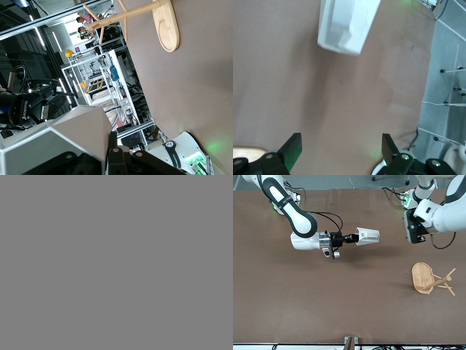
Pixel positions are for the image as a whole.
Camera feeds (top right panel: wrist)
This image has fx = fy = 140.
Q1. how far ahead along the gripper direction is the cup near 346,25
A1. 1.0cm

